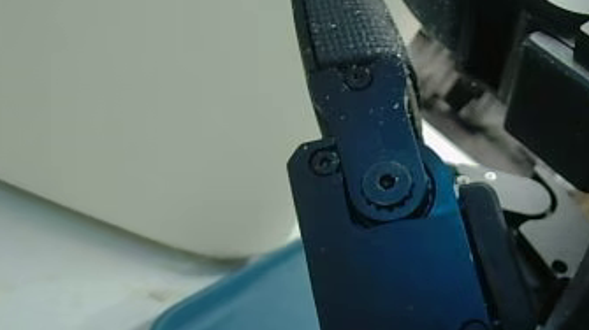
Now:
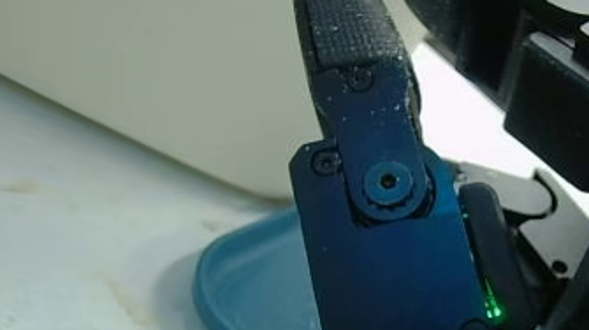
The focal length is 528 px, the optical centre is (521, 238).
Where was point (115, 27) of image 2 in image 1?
[48, 92]
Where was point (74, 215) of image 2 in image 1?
[7, 297]
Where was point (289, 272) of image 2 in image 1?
out of view
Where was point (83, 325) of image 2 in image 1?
out of view
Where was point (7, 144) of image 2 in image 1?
out of view
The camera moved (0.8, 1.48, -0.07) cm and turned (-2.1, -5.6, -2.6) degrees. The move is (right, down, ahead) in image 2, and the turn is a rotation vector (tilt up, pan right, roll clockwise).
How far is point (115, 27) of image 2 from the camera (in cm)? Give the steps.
Same point in image 1: (48, 92)
Lens distortion: too large to triangulate
Estimated depth ≈ 20.8 cm
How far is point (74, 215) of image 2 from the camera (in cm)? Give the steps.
Same point in image 1: (7, 297)
Lens distortion: too large to triangulate
Estimated depth ≈ 19.9 cm
